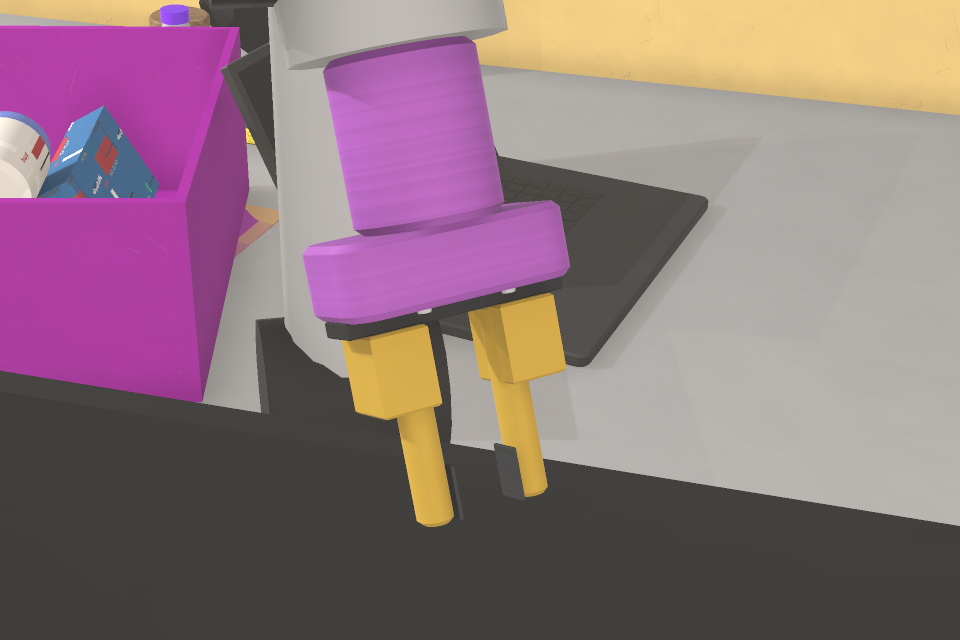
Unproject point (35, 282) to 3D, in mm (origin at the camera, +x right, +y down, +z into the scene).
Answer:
(-327, -28, 1070)

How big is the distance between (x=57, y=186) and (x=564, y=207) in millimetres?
482

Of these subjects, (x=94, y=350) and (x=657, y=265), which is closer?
(x=94, y=350)

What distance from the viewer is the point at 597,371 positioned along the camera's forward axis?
1.184 m

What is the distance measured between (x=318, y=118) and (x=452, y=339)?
1.415 feet

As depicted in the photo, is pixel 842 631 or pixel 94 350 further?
pixel 94 350

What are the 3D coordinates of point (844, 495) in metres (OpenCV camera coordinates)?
(0.261, 0.126, 1.042)

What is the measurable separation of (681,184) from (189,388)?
61.6cm

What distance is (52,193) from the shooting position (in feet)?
4.067

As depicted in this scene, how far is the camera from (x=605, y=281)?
1.295m

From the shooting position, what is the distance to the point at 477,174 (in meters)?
0.507

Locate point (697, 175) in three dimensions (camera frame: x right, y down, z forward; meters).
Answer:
(0.230, -0.153, 1.535)

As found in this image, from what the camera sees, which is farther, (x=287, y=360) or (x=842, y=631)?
(x=287, y=360)

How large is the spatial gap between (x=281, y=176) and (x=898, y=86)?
106.2 cm

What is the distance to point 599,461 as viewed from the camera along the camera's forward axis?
42.22 inches

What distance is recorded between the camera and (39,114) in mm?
1418

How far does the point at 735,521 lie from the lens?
2.432ft

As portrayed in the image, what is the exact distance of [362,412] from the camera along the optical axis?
1.726ft

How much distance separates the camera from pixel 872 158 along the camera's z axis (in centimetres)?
158.5

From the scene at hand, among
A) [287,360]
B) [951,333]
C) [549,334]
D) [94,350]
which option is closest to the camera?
[549,334]

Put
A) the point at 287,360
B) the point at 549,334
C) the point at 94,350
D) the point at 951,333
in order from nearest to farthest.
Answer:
the point at 549,334 → the point at 287,360 → the point at 94,350 → the point at 951,333

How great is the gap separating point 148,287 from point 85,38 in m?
0.412

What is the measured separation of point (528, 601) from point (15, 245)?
0.491m
